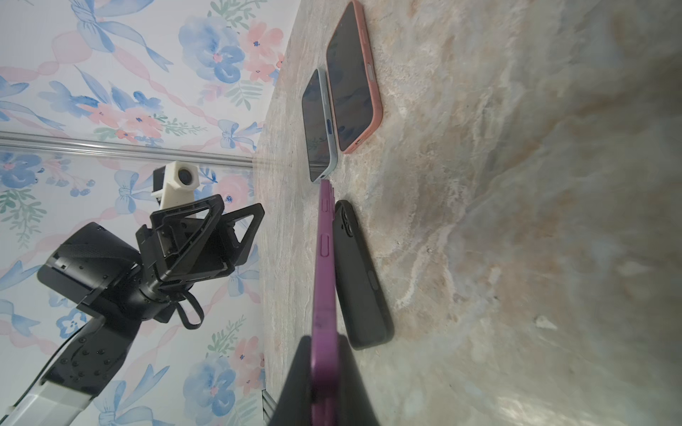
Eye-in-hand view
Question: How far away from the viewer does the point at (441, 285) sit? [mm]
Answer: I'd estimate 176 mm.

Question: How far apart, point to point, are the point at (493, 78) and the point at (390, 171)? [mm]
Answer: About 99 mm apart.

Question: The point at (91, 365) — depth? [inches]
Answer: The depth is 10.3 in.

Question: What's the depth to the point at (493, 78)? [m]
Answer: Its depth is about 0.145 m.

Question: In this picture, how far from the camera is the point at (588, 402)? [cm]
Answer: I'd estimate 10.8 cm.

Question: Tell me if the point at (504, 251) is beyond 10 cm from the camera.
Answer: Yes

